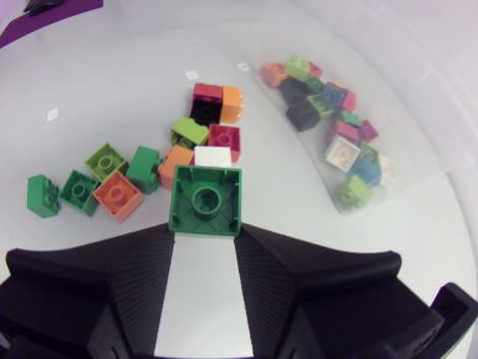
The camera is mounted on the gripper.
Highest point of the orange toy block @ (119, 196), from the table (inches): 1.0
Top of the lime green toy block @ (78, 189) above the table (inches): 0.9
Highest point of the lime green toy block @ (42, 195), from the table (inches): 1.2
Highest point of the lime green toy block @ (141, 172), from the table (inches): 1.2
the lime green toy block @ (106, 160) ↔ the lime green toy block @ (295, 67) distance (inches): 8.5
